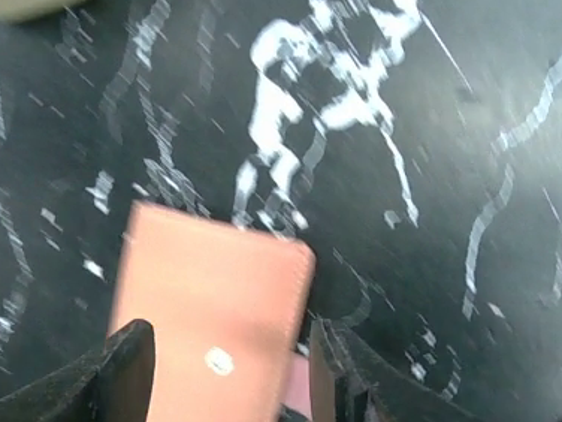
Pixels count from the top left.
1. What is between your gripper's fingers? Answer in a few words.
A flat peach rectangular object
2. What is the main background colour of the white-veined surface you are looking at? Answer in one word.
Black
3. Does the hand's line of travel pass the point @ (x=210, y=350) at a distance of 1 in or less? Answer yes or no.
no
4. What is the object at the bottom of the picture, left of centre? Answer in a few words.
A flat, peach-coloured rectangular object
